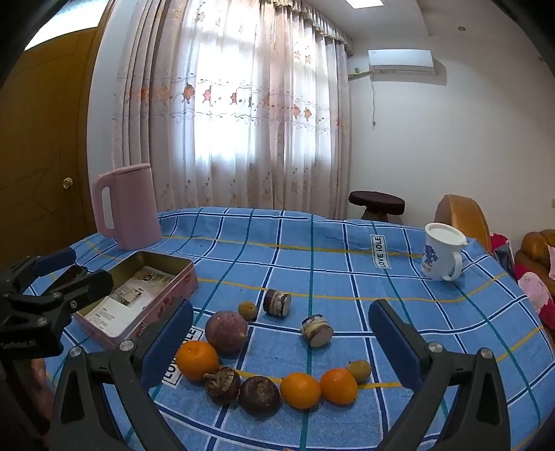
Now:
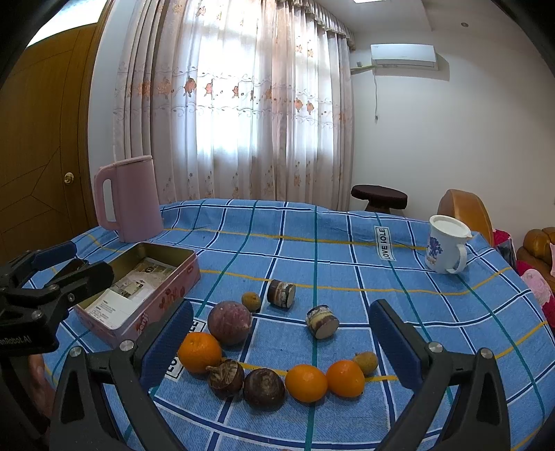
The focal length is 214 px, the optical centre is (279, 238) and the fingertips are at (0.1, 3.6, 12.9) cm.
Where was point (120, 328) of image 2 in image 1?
[119, 336]
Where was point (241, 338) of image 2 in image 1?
[237, 346]
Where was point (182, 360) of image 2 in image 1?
[180, 367]
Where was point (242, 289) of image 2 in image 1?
[239, 298]
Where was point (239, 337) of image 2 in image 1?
[235, 346]
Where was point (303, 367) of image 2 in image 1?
[297, 375]
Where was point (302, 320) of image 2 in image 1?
[297, 329]
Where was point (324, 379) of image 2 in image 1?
[318, 386]
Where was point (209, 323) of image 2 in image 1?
[207, 331]
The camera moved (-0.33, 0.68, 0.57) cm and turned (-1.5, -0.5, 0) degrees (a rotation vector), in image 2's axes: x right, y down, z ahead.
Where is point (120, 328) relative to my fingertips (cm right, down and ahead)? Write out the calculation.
Match in image 1: (119, 336)
Lens distortion: too large to triangulate
Estimated depth ≈ 16.7 cm
Right of the camera ≈ -17.3 cm
Down from the camera ≈ 9.6 cm
From the fingertips = (right, down, depth) - fingertips = (-17.3, 9.6, 16.7) - (0.1, 3.6, 12.9) = (-17.4, 6.0, 3.8) cm
Between the fingers? no
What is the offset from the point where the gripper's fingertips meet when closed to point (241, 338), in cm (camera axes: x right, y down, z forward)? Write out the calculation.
Match in image 1: (237, 346)
Lens distortion: too large to triangulate
Estimated depth ≈ 21.1 cm
Right of the camera ≈ -4.2 cm
Down from the camera ≈ 10.8 cm
From the fingertips = (right, down, depth) - fingertips = (-4.2, 10.8, 21.1) - (0.1, 3.6, 12.9) = (-4.3, 7.2, 8.2) cm
Between the fingers? no
